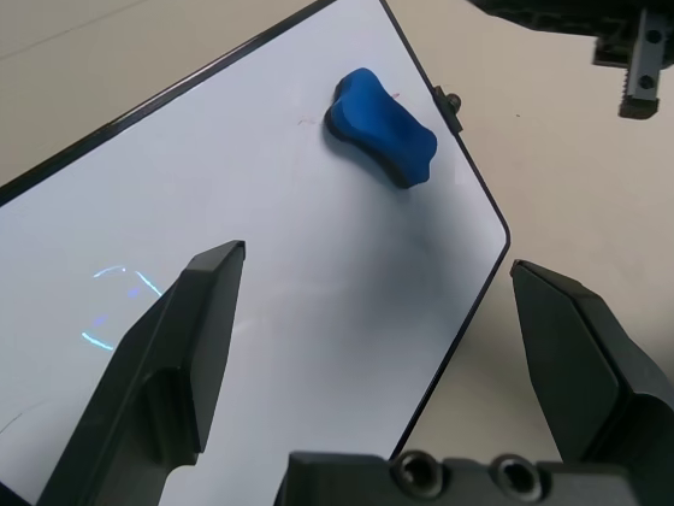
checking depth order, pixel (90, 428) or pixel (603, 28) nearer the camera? Pixel (90, 428)
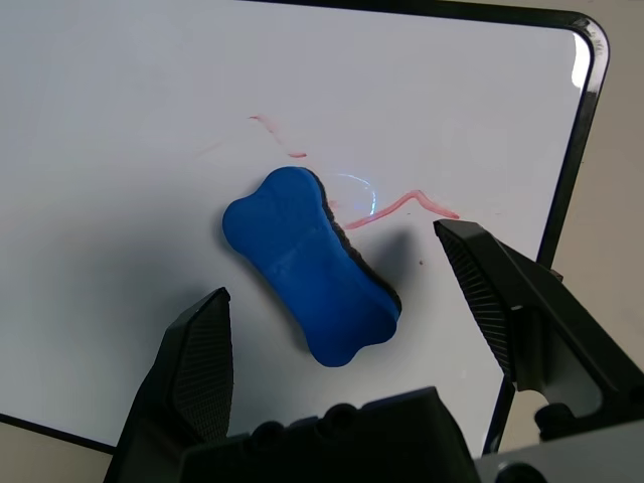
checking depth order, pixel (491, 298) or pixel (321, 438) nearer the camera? Pixel (321, 438)
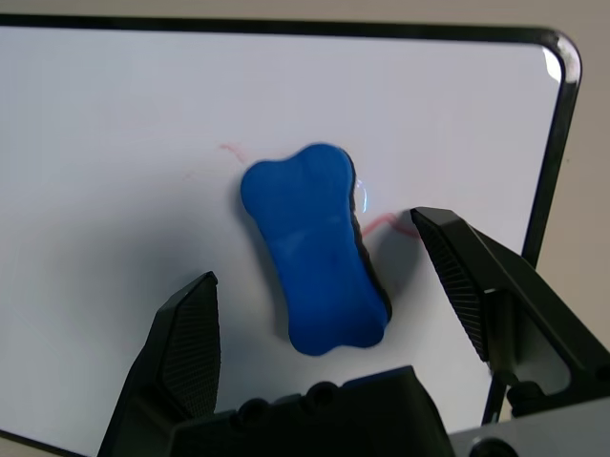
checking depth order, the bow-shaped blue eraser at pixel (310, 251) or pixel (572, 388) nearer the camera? Pixel (572, 388)
